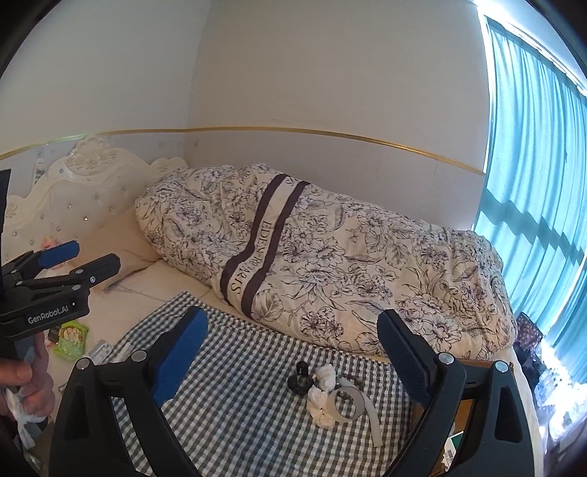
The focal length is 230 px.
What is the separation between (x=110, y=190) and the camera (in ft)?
3.068

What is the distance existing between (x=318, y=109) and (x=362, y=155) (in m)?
0.376

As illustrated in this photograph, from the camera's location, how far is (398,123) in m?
1.011

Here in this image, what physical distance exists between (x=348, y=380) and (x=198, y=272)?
570mm

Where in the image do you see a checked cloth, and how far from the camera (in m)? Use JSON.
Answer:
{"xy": [256, 403], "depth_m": 0.402}

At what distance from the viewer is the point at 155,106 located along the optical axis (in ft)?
3.710

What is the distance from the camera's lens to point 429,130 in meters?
0.960

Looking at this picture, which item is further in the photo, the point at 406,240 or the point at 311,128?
the point at 311,128

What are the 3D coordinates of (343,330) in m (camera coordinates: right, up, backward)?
(0.133, -0.221, -0.560)

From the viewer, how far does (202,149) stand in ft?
4.807

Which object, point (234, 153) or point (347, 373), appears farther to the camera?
point (234, 153)

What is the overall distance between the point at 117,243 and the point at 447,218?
1.666 metres

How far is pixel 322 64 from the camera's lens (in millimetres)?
1016

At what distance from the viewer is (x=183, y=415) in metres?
0.335

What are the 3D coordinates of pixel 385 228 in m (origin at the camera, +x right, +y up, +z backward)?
(0.347, 0.070, -0.808)

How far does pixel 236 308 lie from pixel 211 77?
64.09 inches

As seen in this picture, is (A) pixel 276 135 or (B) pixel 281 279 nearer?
(B) pixel 281 279

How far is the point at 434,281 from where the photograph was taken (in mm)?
645
